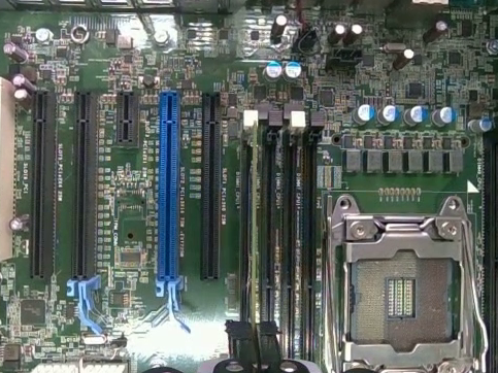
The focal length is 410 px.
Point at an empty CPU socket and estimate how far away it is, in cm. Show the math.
Location: (402, 293)
Opposite edges: (330, 296), (476, 296)
Size in pixels = 476 - 330 = 146 px
Real size ≈ 7.5 cm
Distance = focal length · real size / size in pixels = 410 · 7.5 / 146 = 21.1 cm
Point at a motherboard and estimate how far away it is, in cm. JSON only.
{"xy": [141, 344], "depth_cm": 20.1}
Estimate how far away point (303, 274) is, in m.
0.204
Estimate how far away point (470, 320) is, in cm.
20.4
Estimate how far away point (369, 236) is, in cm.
20.1
